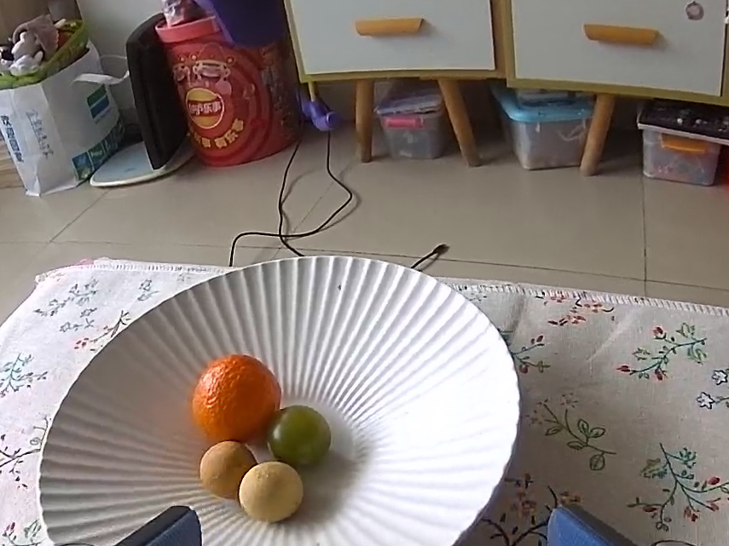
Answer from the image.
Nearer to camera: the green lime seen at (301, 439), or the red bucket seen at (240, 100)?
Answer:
Closer: the green lime
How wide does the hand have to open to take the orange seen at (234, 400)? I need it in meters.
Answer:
Just about 0.038 meters.
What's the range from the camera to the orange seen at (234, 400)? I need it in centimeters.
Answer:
Estimated at 25.8 centimeters.
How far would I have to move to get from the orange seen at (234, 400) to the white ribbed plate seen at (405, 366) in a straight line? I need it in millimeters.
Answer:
Straight line: 77 millimeters.
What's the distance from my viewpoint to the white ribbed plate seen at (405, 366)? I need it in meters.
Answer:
Looks like 0.283 meters.
